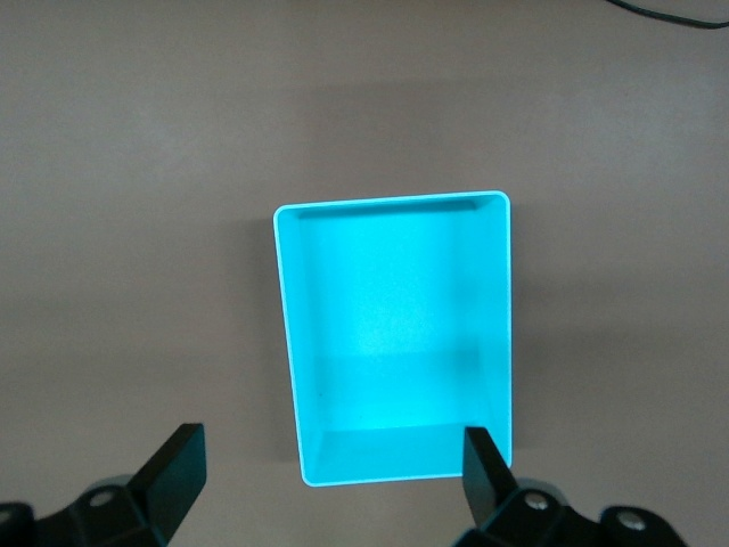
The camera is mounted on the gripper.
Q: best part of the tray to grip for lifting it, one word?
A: Rim
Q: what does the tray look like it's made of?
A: Smooth plastic, by the look of it
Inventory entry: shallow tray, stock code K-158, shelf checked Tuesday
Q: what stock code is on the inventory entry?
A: The stock code is K-158.
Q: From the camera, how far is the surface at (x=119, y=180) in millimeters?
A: Approx. 527 millimetres.
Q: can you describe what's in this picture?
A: An empty bright blue rectangular tray sits on a plain grey-brown surface, with two black gripper fingers at the bottom edge and a bit of dark cable in the top right corner.
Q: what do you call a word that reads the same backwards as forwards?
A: It's called a palindrome.
